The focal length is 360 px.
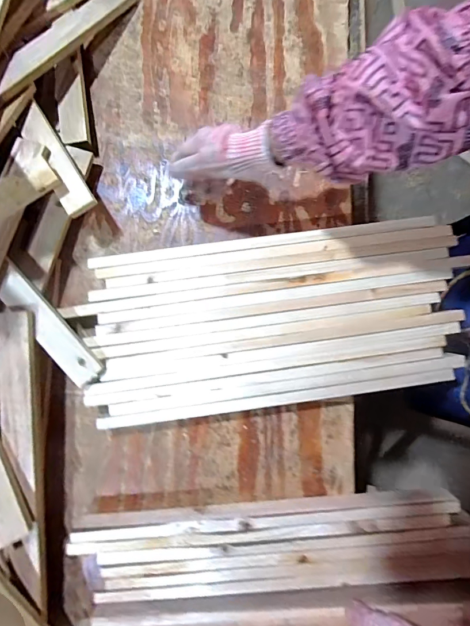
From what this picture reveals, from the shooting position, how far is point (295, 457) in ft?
1.75

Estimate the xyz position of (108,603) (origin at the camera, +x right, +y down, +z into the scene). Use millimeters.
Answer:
(-165, 377, 506)

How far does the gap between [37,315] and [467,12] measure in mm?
555

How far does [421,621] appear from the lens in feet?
1.55

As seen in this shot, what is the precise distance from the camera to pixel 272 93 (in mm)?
546

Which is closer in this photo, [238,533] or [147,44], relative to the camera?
[238,533]

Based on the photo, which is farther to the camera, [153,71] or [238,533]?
[153,71]

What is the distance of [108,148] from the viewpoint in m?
0.56

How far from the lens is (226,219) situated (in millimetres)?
547

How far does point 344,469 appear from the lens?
1.746 feet

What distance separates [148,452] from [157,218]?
0.35 m

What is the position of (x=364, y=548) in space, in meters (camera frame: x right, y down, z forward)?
(0.165, 0.296, 0.483)

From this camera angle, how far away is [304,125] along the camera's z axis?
0.35 metres

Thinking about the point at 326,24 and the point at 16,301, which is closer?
the point at 16,301

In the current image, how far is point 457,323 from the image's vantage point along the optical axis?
492 millimetres

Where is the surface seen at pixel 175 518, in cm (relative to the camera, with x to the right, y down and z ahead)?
(-8.0, 27.3, 50.8)

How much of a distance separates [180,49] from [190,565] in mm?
763

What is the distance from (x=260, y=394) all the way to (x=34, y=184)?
16.00 inches

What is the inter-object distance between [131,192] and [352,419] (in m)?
0.48

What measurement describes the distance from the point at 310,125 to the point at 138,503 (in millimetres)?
544

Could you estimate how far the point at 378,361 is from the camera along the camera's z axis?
1.630ft
